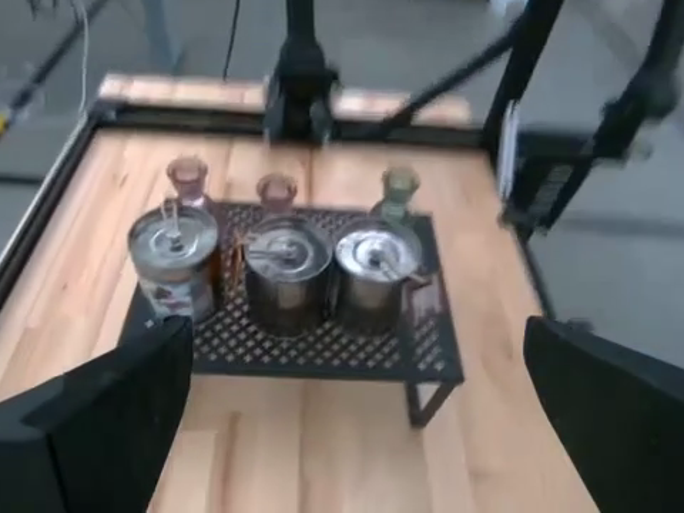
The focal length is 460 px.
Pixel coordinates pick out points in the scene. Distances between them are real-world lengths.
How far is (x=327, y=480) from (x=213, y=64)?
2.93m

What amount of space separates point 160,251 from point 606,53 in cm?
401.6

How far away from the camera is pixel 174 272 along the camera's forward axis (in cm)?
36.8

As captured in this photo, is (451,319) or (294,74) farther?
(294,74)

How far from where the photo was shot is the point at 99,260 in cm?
64.0

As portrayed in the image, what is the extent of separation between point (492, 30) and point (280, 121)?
335.5cm

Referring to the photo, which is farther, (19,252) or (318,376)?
(19,252)

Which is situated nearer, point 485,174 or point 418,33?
point 485,174

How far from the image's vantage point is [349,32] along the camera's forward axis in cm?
332.4

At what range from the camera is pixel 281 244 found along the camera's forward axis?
0.40 m

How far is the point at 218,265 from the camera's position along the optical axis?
0.40 meters

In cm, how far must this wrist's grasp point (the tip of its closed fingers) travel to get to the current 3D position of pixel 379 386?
48.0

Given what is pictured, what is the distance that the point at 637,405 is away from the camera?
75 millimetres

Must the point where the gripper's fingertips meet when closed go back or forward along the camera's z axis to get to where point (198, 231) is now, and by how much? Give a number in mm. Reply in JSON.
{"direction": "forward", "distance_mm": 290}

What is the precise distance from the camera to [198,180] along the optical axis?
0.45 metres

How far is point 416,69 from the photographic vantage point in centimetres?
305.7

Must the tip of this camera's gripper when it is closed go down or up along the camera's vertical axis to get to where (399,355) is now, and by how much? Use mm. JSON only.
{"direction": "down", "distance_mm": 75}

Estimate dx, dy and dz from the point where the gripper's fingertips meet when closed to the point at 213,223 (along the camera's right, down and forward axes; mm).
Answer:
(-121, -50, 299)

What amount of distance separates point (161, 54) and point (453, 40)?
80.62 inches

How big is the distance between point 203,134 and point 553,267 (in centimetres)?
152.4

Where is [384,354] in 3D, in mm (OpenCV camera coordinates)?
(40, 94, 443)

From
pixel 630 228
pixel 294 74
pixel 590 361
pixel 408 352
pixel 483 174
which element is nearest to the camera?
pixel 590 361

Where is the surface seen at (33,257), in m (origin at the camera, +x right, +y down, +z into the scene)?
(-0.435, 0.001, 0.627)

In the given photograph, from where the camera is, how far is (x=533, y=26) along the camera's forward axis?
2.373ft

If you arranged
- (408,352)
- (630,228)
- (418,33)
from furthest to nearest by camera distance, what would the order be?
(418,33)
(630,228)
(408,352)

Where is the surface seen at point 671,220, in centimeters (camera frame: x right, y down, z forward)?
(151.1, -16.6, 216.4)

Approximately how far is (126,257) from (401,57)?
2.92 meters
